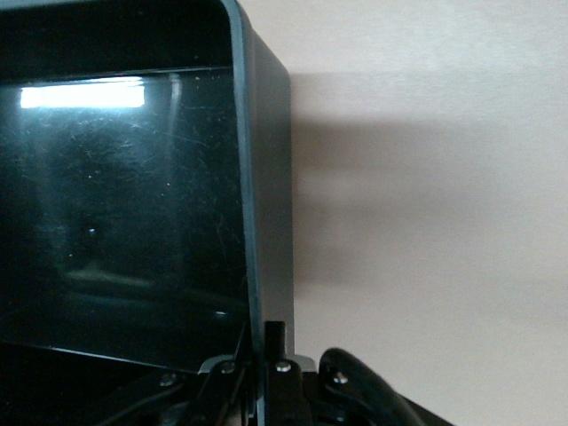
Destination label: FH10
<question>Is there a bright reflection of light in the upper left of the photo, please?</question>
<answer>Yes, there is.</answer>
<question>what depth is pixel (42, 244) at
(Unit: cm)</question>
<answer>About 29.1cm.</answer>
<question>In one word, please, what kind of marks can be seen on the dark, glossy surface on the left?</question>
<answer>Scratches</answer>
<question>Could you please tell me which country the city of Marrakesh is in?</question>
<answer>Marrakesh is in Morocco.</answer>
<question>How far away does the wall at (264, 177) sit from the point where this was shot (cm)?</question>
<answer>About 12.8cm.</answer>
<question>Which is at less depth: pixel (458, 108) or pixel (254, 108)?</question>
<answer>Pixel (254, 108).</answer>
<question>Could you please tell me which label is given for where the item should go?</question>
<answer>FH10</answer>
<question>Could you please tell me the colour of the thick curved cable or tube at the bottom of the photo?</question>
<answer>Black</answer>
